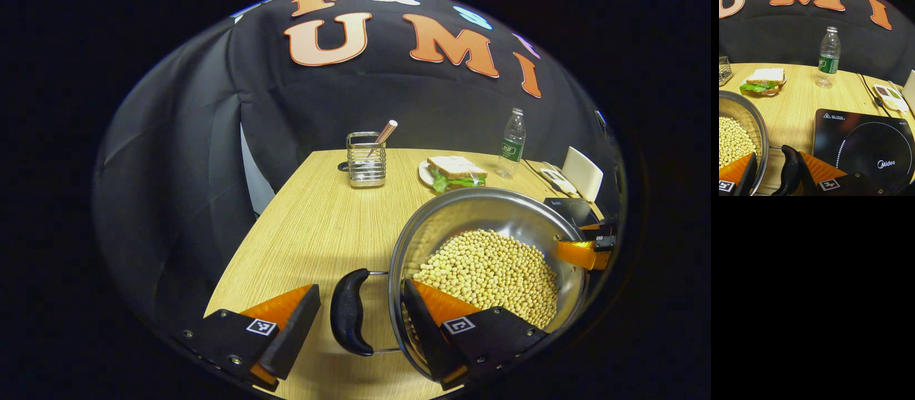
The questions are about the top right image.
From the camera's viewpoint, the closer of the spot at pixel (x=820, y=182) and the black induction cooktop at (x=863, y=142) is the spot at pixel (x=820, y=182).
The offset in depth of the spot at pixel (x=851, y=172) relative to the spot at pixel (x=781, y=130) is -9.5 centimeters.
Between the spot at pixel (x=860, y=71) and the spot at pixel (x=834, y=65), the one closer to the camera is the spot at pixel (x=834, y=65).
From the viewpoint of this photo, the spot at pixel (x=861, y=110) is 32.9 centimeters away.
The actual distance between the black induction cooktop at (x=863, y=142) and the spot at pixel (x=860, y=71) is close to 54.8 centimeters.
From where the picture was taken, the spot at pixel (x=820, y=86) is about 39.3 centimeters away.
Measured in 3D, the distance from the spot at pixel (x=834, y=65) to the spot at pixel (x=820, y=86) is 9.7 centimeters.
